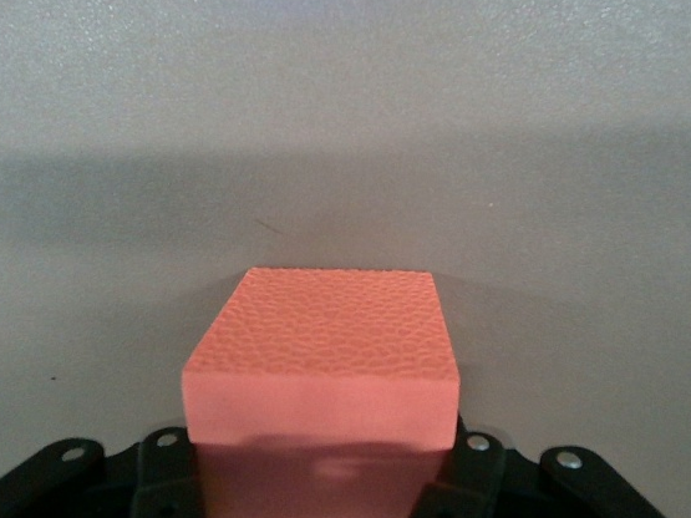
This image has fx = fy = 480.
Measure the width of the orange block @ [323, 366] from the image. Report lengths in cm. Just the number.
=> 5.9
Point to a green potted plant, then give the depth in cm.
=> Not in view
